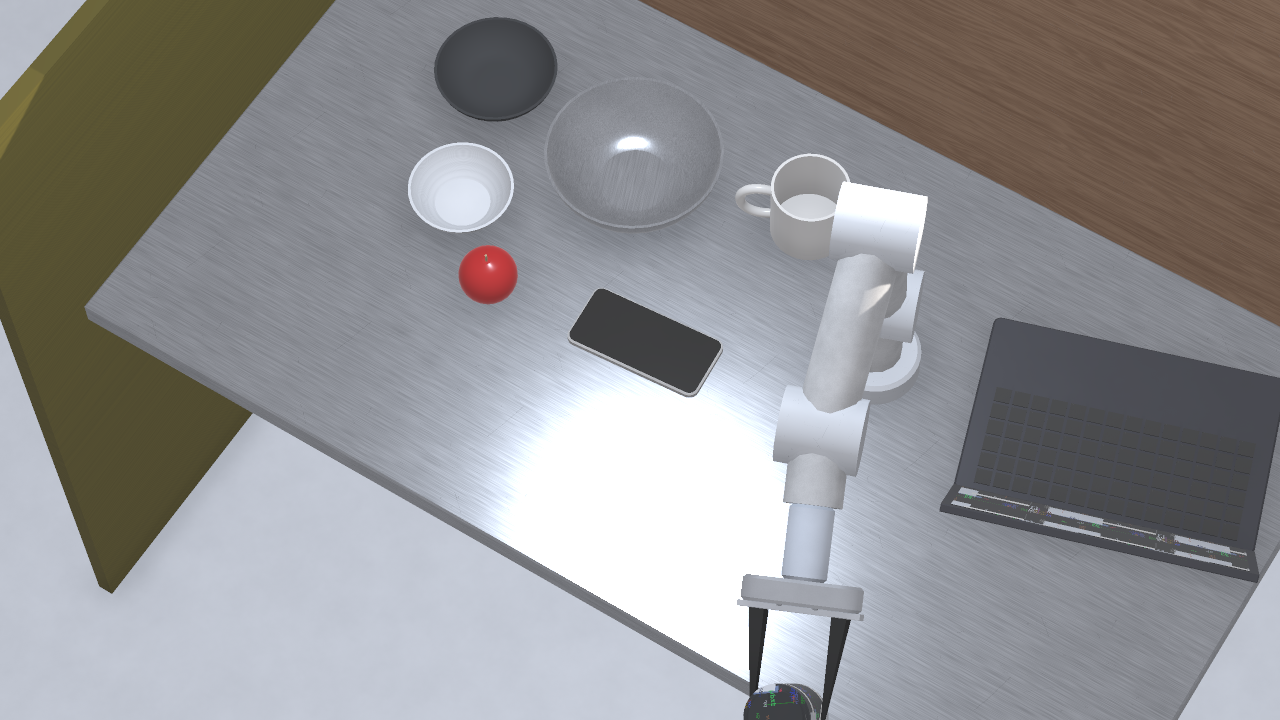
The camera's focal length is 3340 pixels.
viewer distance to point [500, 482]: 3.34 m
viewer distance to point [714, 170]: 3.47 m
viewer distance to point [1164, 370]: 3.37 m
viewer distance to the phone at pixel [645, 342]: 3.40 m
viewer distance to the bowl at pixel [460, 187]: 3.50 m
viewer distance to the laptop at pixel [1119, 448]: 3.33 m
